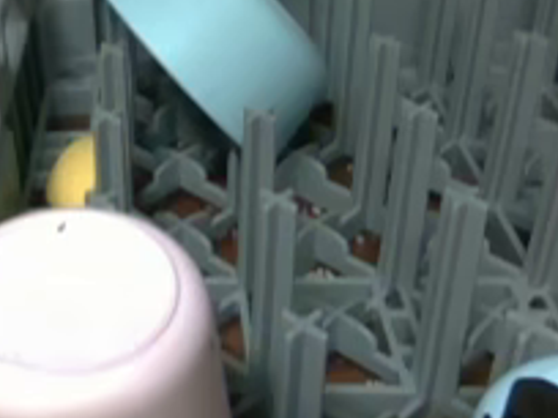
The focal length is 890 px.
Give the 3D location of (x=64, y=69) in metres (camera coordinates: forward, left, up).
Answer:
(0.492, 0.120, 0.079)

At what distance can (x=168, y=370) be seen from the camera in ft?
0.54

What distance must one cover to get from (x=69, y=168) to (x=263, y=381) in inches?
5.28

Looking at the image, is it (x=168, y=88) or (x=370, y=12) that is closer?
(x=168, y=88)

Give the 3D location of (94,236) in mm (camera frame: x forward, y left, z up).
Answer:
(185, 39, -6)

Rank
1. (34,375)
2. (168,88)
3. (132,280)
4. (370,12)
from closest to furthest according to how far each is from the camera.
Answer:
(34,375) → (132,280) → (168,88) → (370,12)

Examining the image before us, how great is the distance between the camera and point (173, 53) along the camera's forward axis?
1.117 feet

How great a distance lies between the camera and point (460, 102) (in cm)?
45.3

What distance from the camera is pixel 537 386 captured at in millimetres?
102

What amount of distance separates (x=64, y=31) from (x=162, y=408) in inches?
14.36

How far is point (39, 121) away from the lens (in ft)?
1.46

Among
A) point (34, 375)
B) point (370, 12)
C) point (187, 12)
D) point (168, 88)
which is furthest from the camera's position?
point (370, 12)

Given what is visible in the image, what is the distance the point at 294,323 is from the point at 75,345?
0.252ft

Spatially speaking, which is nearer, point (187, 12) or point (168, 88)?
point (187, 12)

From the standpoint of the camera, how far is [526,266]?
36.9cm

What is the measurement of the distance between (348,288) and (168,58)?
111 millimetres

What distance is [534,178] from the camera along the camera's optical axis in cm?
42.0

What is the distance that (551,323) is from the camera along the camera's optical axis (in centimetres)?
35.3

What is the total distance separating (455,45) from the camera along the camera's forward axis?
1.663 ft

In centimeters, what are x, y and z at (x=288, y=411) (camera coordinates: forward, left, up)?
(24.1, -0.1, -5.2)

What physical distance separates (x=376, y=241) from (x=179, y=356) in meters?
0.24

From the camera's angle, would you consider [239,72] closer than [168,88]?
Yes

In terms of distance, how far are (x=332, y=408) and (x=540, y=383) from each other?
0.701 ft
